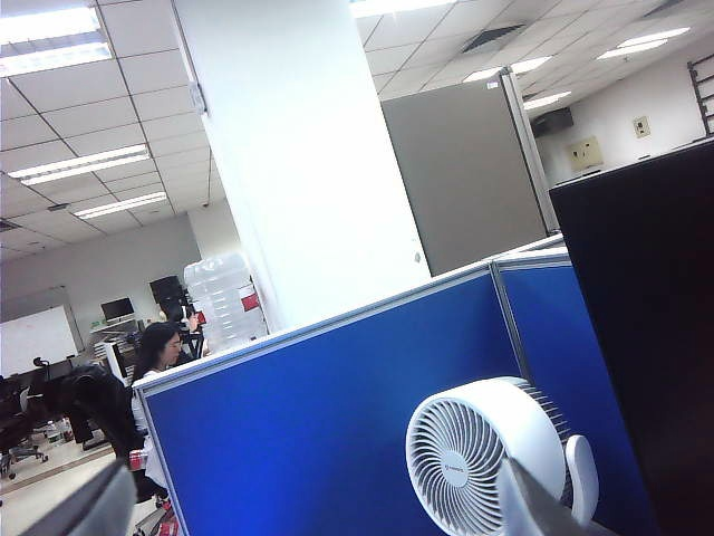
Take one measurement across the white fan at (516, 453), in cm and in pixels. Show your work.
True size ≈ 24.2 cm
Edges: (407, 464), (589, 447)
Apparent size = √((589 - 407)² + (464 - 447)²) = 183 px
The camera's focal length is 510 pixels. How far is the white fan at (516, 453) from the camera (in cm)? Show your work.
Depth = focal length × true size / apparent size = 510 × 24.2 / 183 = 67.4 cm
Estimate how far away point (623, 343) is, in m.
0.454
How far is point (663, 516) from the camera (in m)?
0.475
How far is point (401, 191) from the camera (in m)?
2.148
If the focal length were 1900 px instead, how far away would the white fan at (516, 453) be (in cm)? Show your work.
Depth = focal length × true size / apparent size = 1900 × 24.2 / 183 = 251.3 cm
